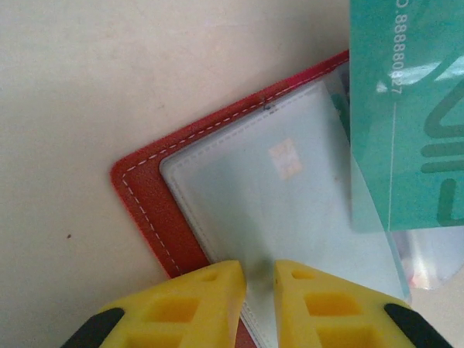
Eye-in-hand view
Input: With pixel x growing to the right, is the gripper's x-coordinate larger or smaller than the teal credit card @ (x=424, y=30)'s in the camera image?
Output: smaller
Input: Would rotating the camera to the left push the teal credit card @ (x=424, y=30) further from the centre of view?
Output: yes
